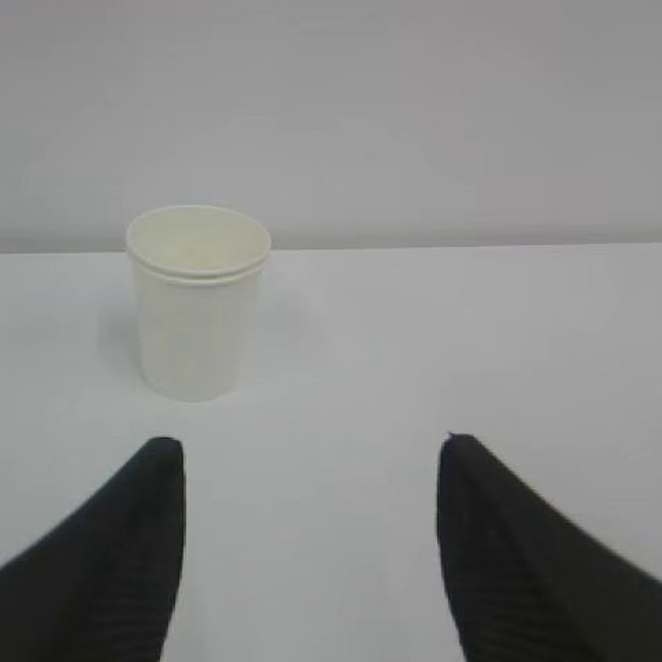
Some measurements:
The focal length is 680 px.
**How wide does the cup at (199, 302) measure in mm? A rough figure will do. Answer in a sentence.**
In reality, the cup at (199, 302) is 58 mm wide.

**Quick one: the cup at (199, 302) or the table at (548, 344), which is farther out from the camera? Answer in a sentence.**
When the table at (548, 344) and the cup at (199, 302) are compared by camera distance, the farther is the table.

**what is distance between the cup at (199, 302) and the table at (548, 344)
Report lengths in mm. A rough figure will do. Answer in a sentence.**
The distance separating the cup at (199, 302) and the table at (548, 344) is roughly 251 mm.

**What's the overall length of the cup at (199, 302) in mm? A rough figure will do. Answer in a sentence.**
Lengthwise, the cup at (199, 302) comes in at around 103 mm.

